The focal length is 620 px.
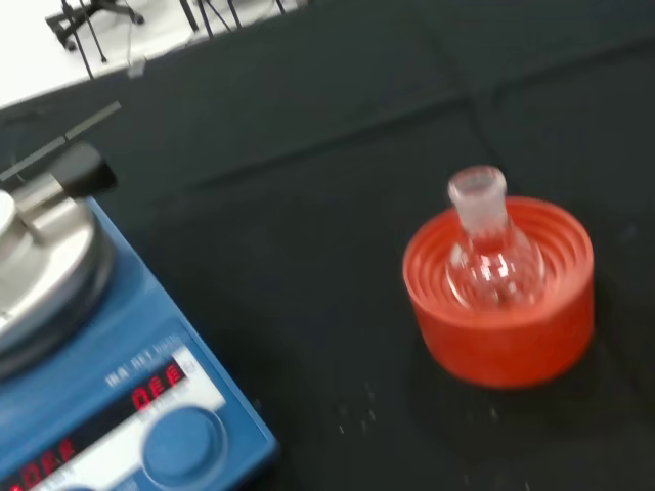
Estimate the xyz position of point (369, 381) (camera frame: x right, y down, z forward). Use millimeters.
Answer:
(22, 75, 349)

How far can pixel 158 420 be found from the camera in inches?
12.27

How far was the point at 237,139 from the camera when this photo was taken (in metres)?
0.589

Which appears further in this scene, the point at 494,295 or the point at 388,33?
the point at 388,33

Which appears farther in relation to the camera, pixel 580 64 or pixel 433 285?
pixel 580 64

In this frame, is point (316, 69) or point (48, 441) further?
point (316, 69)

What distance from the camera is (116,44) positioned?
3.051 metres

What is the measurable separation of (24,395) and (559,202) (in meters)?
0.338

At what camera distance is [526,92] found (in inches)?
20.05

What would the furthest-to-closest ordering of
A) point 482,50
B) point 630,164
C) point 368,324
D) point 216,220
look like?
point 482,50 → point 216,220 → point 630,164 → point 368,324

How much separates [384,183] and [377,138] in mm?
63

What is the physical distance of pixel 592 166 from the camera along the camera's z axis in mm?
424

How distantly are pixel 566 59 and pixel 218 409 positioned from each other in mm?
407

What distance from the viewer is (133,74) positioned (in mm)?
783

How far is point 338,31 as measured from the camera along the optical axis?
2.305 feet

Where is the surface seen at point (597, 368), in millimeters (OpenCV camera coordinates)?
(133, 61, 316)

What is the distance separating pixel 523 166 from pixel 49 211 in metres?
0.314

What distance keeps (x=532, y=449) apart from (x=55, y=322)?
0.258m

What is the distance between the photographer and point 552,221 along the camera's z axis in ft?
1.093

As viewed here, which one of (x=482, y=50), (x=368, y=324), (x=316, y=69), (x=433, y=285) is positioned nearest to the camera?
(x=433, y=285)

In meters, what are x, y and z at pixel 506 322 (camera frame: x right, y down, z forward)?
(0.082, 0.036, 0.294)

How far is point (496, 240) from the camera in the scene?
31.2cm

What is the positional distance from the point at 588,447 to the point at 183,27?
3.011 meters
